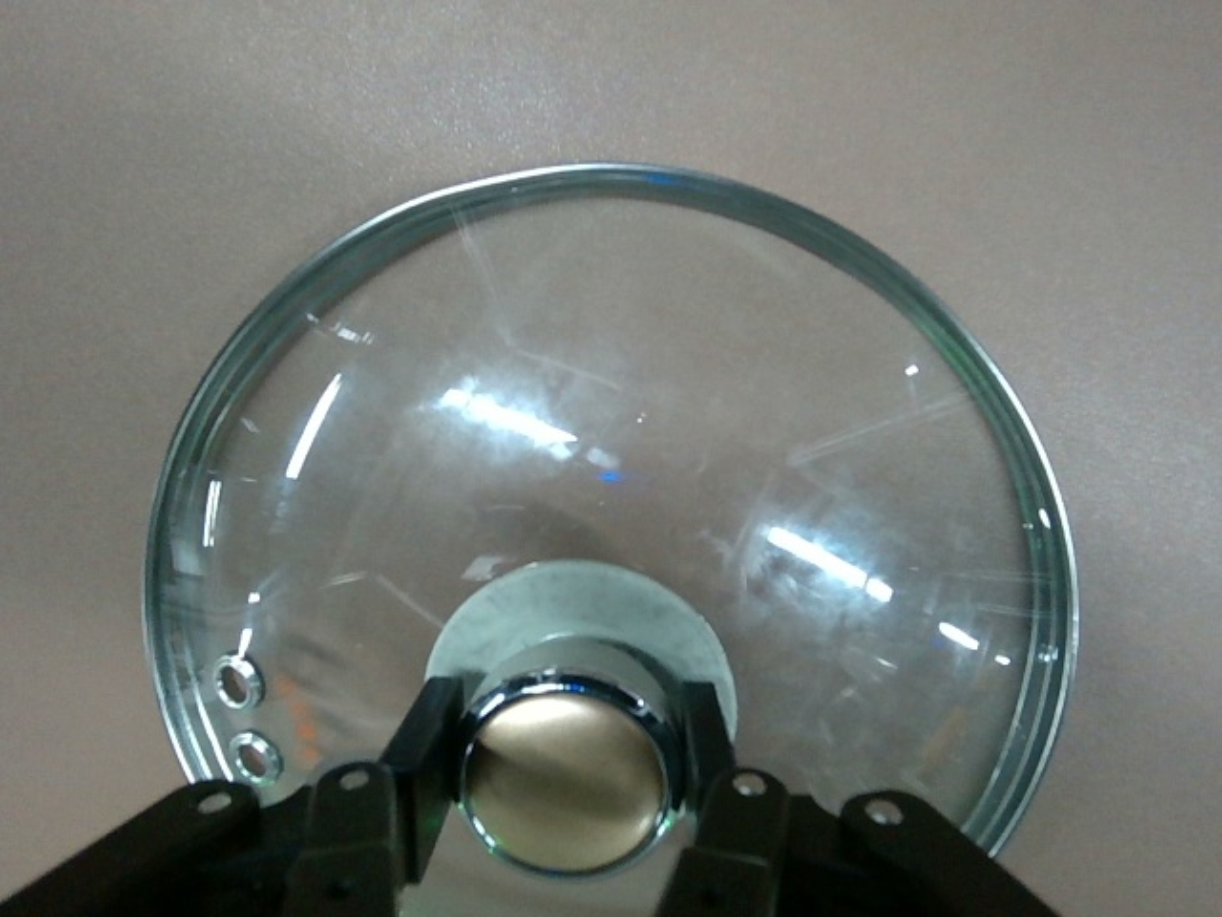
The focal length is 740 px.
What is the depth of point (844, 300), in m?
0.179
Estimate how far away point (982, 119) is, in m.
0.174
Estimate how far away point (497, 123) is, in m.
0.181
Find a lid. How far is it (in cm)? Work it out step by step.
Position in the image: (642, 371)
Opposite edges: (167, 464), (1064, 524)
Size in the image = sqrt((1064 - 167)^2 + (524 - 464)^2) = 899 px
True size ≈ 22.9 cm
Distance = focal length * true size / size in the image = 740 * 22.9 / 899 = 18.8 cm
